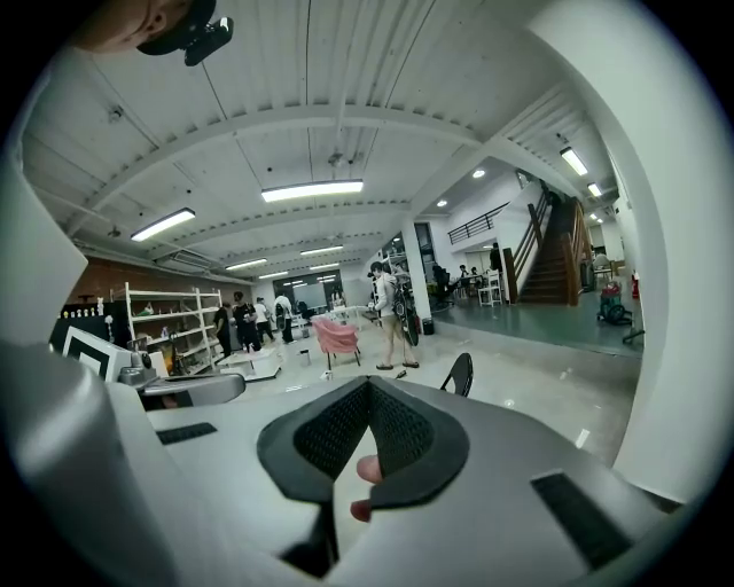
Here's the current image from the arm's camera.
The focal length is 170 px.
1. closer one? the point at [514, 232] / the point at [240, 187]
A) the point at [514, 232]
B) the point at [240, 187]
B
2. is the point at [432, 159] nearer to camera compared to the point at [270, 255]
A) Yes
B) No
A
3. If you measured straight from the point at [350, 359] to the point at [270, 255] with a ruler, what would you get?
A) 363 centimetres
B) 244 centimetres
A
4. What distance separates the point at [350, 359] from the camera?
A) 526 centimetres
B) 308 centimetres
B
